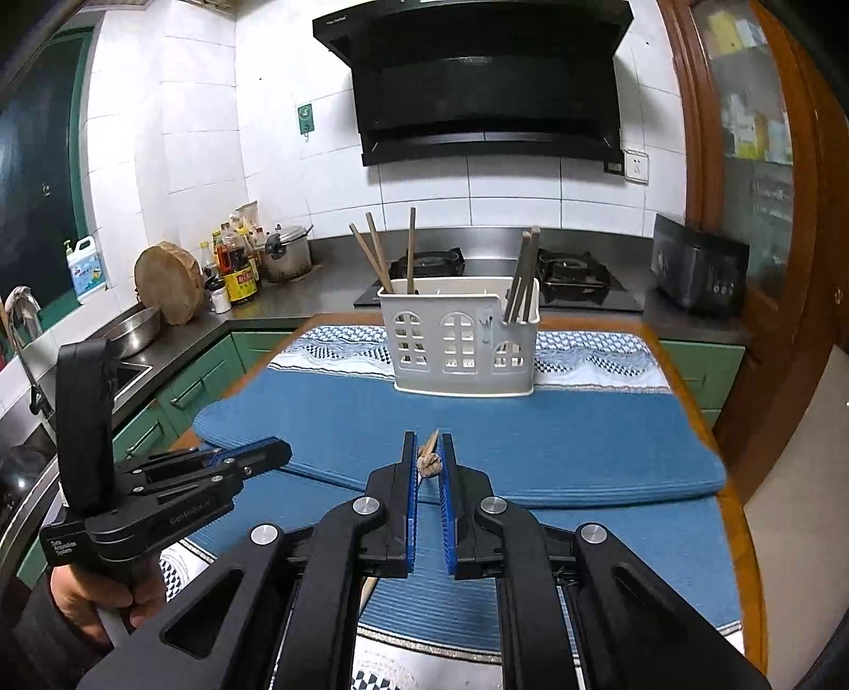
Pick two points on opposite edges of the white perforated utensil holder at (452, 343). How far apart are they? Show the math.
Physical size ≈ 18.5 cm
Opposite edges: (388, 336), (535, 336)
Apparent size = 535 - 388 = 147 px
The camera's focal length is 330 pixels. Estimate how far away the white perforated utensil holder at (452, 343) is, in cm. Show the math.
Distance from the camera = focal length · physical size / apparent size = 330 · 18.5 / 147 = 41.5 cm
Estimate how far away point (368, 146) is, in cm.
96.3
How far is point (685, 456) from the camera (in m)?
0.27
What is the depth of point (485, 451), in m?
0.34
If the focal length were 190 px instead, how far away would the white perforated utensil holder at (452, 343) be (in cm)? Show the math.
Distance from the camera = focal length · physical size / apparent size = 190 · 18.5 / 147 = 23.9 cm
